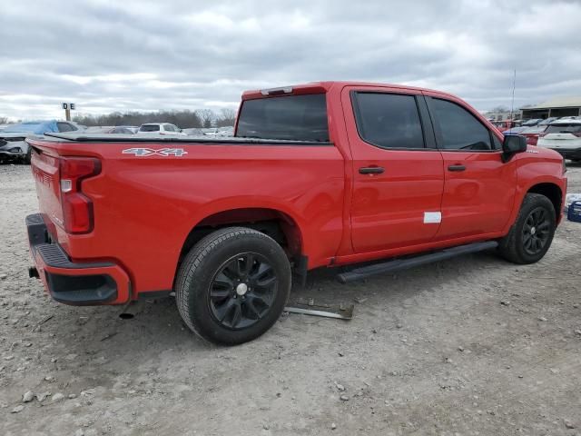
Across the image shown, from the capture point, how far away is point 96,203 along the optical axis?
106 inches

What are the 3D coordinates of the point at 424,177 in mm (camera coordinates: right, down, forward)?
(1138, -343, 4020)

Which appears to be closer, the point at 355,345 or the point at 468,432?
the point at 468,432

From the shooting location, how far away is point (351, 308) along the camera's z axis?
13.0 ft

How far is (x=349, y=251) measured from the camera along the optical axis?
380 cm

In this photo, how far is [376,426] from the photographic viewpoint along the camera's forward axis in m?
2.53

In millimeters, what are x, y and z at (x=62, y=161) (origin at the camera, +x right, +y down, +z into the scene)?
(-1291, -321, 2674)

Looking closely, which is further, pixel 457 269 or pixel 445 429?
pixel 457 269

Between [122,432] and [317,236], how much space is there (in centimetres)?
181

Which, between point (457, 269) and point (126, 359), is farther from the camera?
point (457, 269)

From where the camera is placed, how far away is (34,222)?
3621 mm

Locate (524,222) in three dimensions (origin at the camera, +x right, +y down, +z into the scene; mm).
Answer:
(2511, 54, 5078)

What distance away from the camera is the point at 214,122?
55281 millimetres

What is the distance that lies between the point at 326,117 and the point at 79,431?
2673 mm

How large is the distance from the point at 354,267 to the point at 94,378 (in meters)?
2.12

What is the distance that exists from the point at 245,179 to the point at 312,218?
0.64 meters

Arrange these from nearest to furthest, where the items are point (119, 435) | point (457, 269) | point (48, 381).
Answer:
point (119, 435)
point (48, 381)
point (457, 269)

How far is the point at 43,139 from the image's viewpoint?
11.0ft

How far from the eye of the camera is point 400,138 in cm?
400

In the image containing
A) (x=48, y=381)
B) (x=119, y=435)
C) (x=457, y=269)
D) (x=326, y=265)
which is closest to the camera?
(x=119, y=435)

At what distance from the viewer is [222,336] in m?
3.23

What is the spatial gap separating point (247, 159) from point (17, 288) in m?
2.70

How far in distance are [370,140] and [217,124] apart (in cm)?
5238
